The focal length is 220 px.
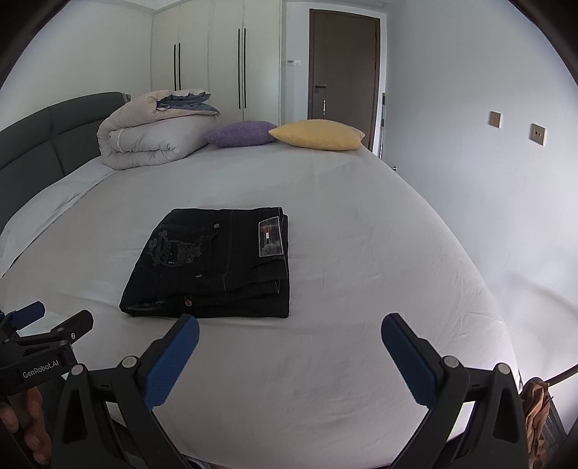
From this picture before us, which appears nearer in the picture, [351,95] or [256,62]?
[256,62]

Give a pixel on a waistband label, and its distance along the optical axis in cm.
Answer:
[270, 236], 35.1 cm

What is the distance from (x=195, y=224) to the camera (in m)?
0.39

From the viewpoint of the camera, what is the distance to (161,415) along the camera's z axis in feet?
0.52

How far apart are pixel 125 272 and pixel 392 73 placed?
10.189ft

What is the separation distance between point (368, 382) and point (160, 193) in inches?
28.75

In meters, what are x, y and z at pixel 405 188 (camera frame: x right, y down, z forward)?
(0.351, -0.189, 0.590)

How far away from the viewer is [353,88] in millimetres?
2243

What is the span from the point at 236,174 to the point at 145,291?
53.0 centimetres

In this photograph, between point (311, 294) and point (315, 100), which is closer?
point (311, 294)

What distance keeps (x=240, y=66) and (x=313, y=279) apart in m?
2.47

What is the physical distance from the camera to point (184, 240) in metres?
0.36

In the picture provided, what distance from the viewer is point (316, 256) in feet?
1.21

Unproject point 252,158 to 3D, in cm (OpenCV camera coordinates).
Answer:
(-15.1, -37.1, 83.2)

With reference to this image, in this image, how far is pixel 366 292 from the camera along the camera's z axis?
303 millimetres

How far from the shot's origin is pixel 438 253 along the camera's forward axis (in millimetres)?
362

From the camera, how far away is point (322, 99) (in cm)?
235.6

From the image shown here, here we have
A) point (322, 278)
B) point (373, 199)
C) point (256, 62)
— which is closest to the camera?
point (322, 278)
